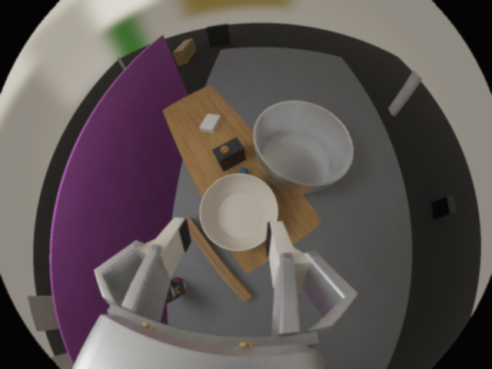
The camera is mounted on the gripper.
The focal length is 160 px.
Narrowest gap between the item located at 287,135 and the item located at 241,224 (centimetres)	1.8
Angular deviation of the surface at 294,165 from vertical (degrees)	90
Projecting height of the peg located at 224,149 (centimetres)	0.9
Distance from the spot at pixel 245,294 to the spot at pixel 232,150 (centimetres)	35.7
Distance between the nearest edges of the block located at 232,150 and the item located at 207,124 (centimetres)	10.3
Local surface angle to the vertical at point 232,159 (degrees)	1
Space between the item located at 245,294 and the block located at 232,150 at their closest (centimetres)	15.6
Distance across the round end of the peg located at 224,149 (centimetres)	2.1
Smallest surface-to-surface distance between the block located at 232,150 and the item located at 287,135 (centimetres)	2.8
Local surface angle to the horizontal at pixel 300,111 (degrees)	84
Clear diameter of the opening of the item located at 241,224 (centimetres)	17.1
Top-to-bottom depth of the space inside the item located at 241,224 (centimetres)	5.9
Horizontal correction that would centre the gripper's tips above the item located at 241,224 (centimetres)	6.5
